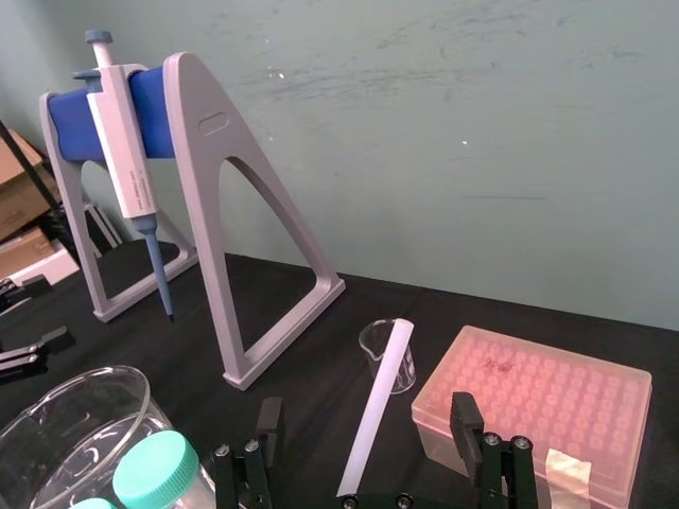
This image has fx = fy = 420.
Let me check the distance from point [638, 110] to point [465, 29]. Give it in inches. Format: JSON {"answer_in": 8.7}
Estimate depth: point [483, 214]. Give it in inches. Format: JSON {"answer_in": 25.7}
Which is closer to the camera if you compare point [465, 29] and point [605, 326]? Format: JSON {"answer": "point [605, 326]"}
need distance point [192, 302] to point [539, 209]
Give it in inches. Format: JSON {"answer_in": 19.5}
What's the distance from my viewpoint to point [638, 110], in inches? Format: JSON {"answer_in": 18.2}
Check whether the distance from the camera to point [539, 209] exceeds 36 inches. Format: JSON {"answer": false}
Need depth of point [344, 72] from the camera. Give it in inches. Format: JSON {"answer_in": 25.5}
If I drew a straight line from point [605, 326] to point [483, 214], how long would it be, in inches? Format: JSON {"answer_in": 13.4}
